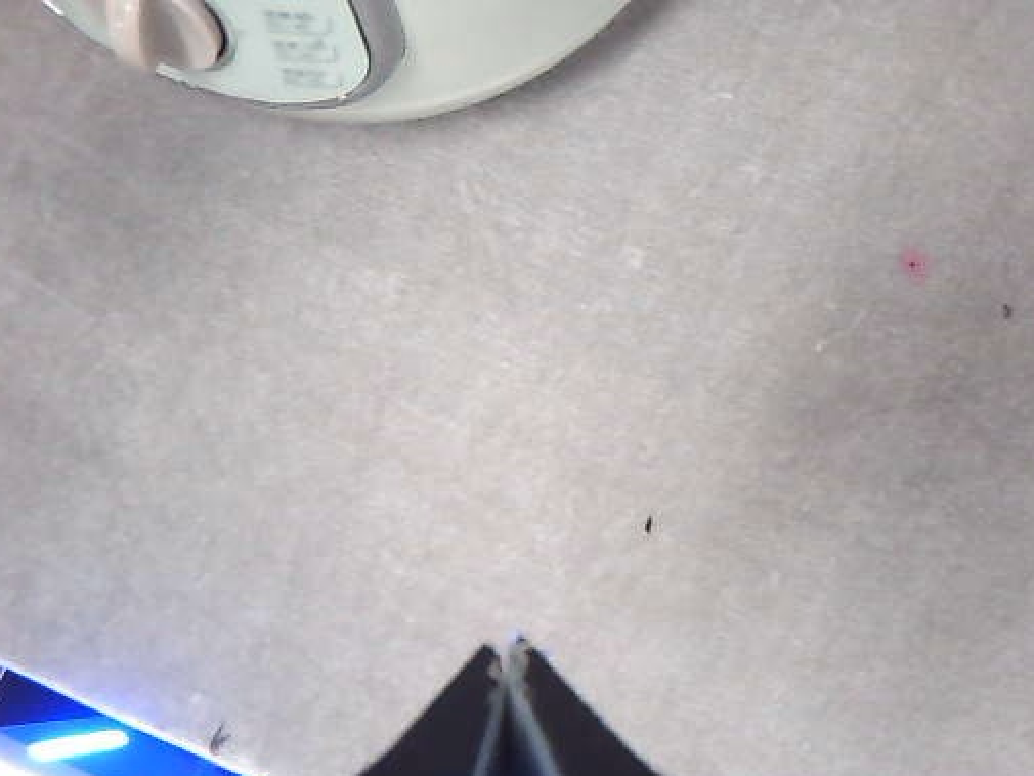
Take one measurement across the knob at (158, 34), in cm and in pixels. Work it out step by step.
Physical size ≈ 3.0 cm
Opposite edges: (109, 34), (222, 34)
Apparent size = 222 − 109 = 113 px
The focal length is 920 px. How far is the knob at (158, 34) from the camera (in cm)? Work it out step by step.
Depth = focal length × physical size ÷ apparent size = 920 × 3.0 ÷ 113 = 24.4 cm
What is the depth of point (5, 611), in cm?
31.8
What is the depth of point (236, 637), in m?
0.320
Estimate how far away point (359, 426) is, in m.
0.327
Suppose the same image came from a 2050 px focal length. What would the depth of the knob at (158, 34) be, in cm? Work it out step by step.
Depth = focal length × physical size ÷ apparent size = 2050 × 3.0 ÷ 113 = 54.4 cm
